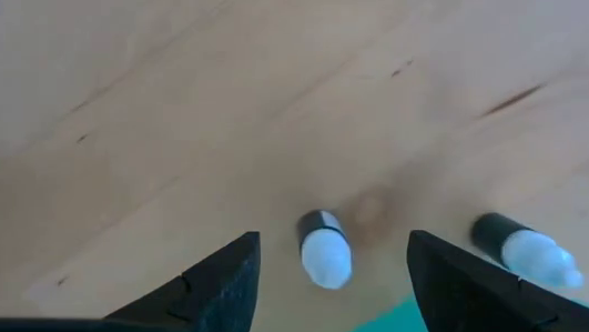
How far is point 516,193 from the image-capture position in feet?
0.52

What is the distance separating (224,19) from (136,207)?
0.273ft

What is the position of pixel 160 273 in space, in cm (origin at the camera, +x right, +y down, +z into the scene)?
(-5.8, 4.6, 15.1)

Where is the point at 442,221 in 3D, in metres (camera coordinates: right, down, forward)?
(0.065, 0.025, 0.158)

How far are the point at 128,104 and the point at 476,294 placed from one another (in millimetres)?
135

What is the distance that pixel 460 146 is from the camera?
0.507 ft

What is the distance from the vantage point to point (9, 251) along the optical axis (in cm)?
14.5

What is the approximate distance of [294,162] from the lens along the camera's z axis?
0.15 m

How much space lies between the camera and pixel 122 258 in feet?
0.49

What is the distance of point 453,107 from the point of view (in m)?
0.15

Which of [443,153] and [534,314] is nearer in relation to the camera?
[534,314]

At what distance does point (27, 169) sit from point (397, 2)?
0.16 meters

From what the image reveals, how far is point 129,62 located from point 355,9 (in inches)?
3.58

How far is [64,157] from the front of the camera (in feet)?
0.47

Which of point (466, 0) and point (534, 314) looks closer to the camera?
point (534, 314)

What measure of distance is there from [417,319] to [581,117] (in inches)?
4.51

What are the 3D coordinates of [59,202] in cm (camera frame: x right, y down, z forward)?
(-9.7, 1.5, 14.5)

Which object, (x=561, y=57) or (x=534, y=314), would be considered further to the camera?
(x=561, y=57)

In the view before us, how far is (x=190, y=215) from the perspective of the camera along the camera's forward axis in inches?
5.89

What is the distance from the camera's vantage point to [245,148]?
14.8 centimetres

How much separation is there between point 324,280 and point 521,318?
74mm
